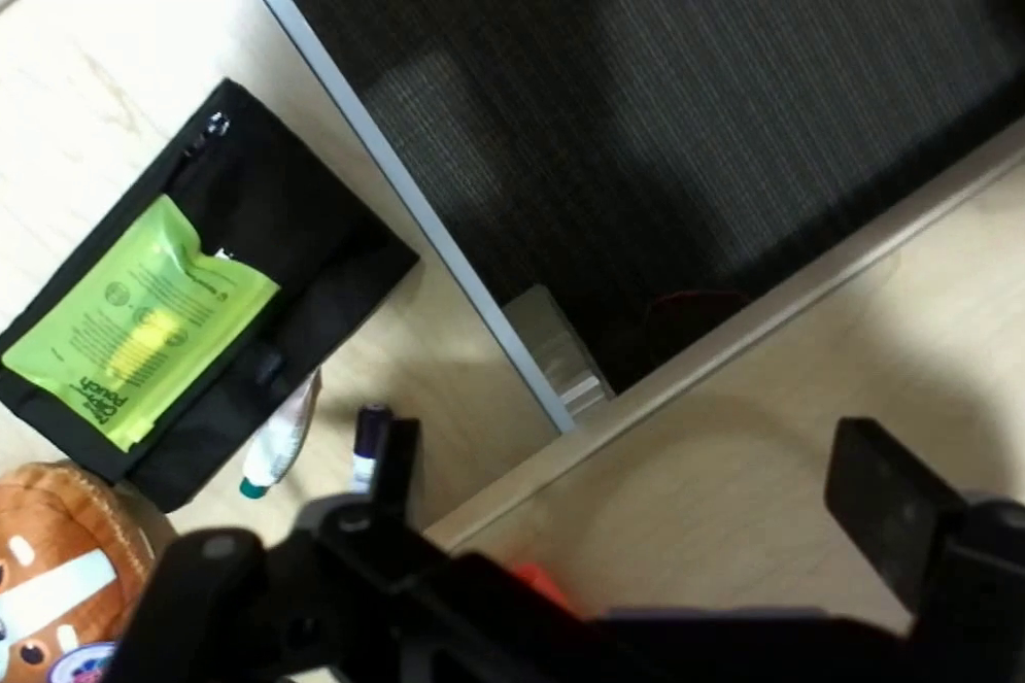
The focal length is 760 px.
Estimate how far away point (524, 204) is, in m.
1.074
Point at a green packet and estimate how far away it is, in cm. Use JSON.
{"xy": [116, 351], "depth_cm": 30.8}
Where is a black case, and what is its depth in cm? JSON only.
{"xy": [272, 209], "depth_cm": 30.7}
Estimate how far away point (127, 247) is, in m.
0.299
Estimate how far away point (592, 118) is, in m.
1.047
